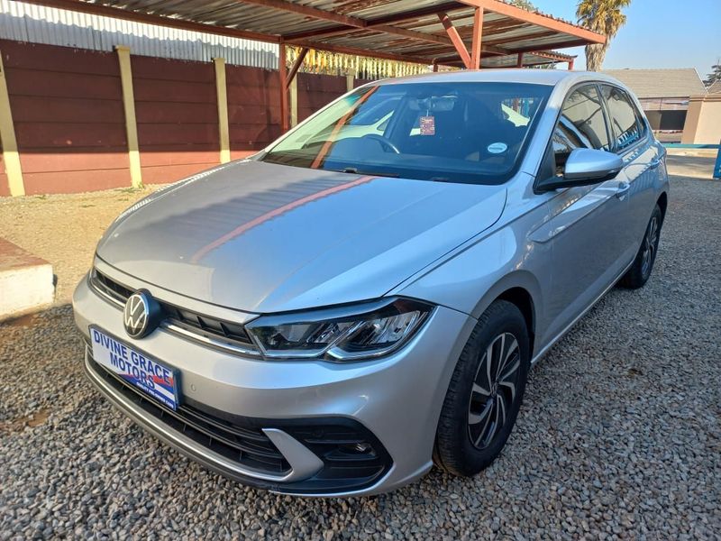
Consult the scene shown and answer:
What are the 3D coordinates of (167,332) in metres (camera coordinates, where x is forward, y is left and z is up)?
(1.72, 0.63, -0.20)

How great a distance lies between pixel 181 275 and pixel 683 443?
2.26 metres

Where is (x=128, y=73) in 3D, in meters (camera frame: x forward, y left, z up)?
(8.44, 3.71, 3.15)

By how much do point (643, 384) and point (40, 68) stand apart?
8.48m

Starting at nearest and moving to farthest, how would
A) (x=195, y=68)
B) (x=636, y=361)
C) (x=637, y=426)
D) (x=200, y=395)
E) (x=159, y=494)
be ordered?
(x=200, y=395) < (x=159, y=494) < (x=637, y=426) < (x=636, y=361) < (x=195, y=68)

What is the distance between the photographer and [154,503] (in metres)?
1.95

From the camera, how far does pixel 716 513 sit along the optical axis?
6.38 ft

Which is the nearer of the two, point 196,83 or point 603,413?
point 603,413

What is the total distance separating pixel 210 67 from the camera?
949 centimetres

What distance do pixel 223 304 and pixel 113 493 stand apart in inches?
38.7

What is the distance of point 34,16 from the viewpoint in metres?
7.43

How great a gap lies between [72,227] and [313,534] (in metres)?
5.50

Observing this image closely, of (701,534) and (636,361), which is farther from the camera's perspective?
(636,361)

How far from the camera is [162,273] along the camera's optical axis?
180 cm

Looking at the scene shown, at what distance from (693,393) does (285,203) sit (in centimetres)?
233

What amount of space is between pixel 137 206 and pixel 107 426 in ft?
3.30

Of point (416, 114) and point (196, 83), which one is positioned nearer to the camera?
point (416, 114)

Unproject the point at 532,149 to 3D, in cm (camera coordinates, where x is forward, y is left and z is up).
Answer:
(230, -75, 53)

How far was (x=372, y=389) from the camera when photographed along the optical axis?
5.05ft

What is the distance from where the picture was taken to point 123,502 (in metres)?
1.95

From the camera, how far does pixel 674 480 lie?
2119 mm

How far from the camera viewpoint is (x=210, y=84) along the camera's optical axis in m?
9.54

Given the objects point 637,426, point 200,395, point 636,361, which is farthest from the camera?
point 636,361
